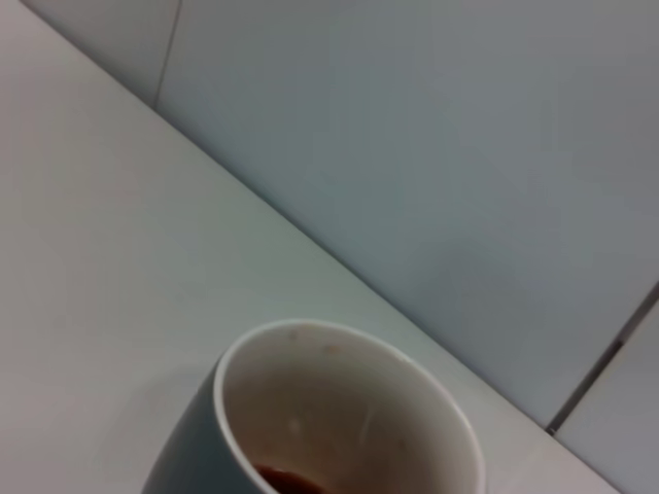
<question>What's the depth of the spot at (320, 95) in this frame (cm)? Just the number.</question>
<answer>42.4</answer>
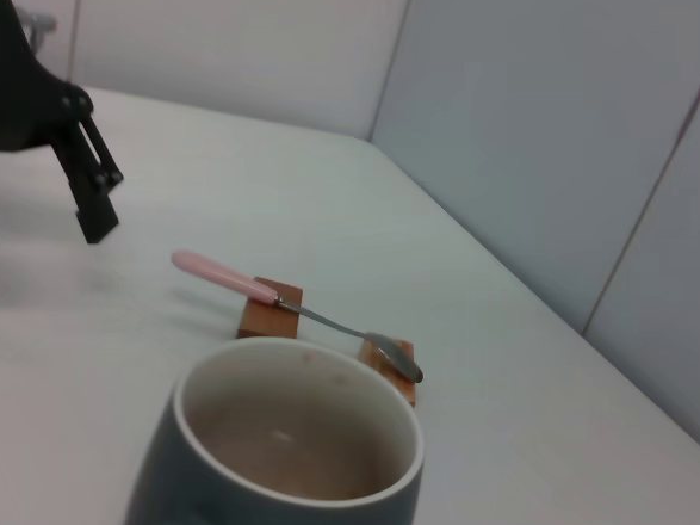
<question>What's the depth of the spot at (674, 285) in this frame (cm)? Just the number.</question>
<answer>48.7</answer>
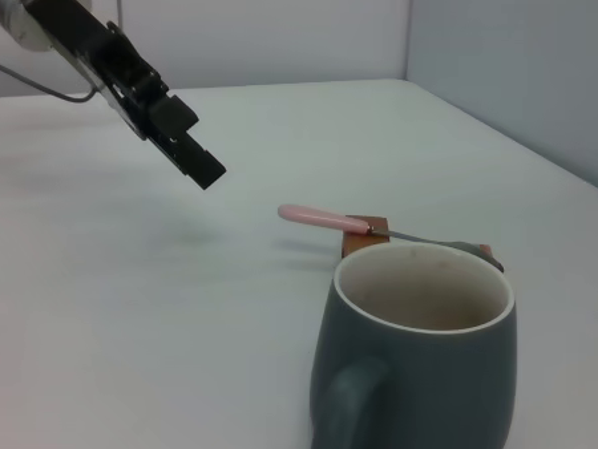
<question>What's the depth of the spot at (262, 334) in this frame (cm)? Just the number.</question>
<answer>46.5</answer>
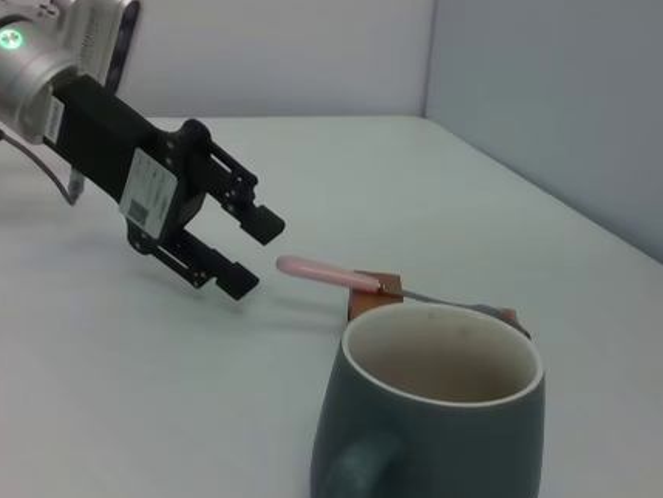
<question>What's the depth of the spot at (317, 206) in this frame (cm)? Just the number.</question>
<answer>73.6</answer>
